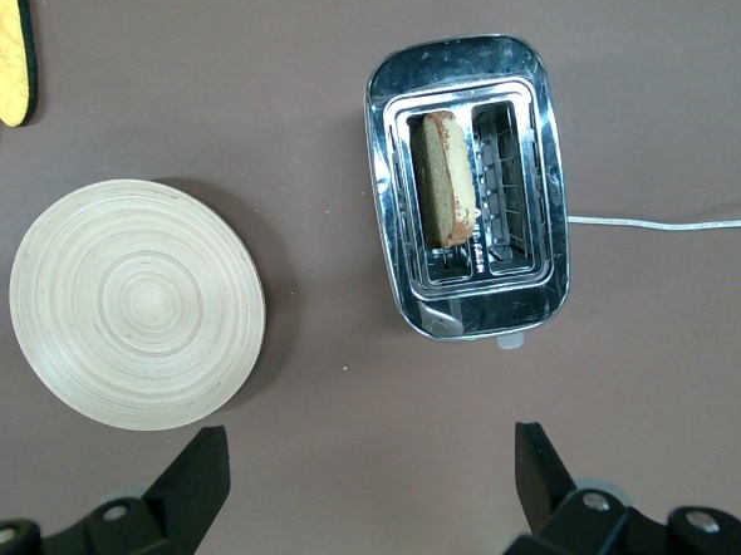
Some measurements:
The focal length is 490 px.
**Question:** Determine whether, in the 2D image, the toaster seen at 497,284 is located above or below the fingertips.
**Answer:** above

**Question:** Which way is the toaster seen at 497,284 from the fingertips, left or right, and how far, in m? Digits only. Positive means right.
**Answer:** 0.091

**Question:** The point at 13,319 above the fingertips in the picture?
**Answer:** yes

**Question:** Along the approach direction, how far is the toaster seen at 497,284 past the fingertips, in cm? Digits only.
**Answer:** 24.5

